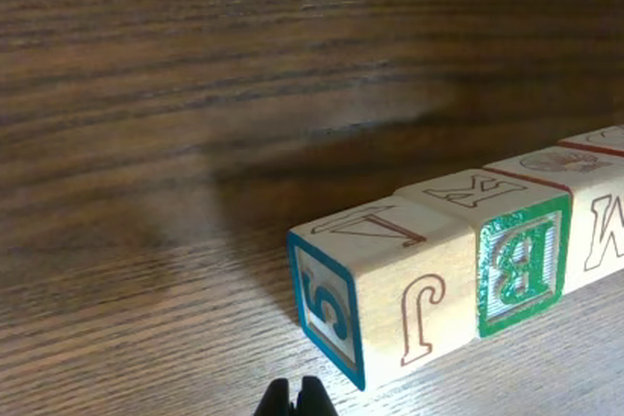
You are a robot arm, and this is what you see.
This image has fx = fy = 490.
### Give me the width of the pale-wood lettered cube at column 380, row 257, please. Report lengths in mm. Reply in plain English.
Maybe 42 millimeters.

### which one is more distant the pale-wood block at column 603, row 177 or the pale-wood lettered cube at column 380, row 257
Reply in plain English.
The pale-wood block, it's more distant.

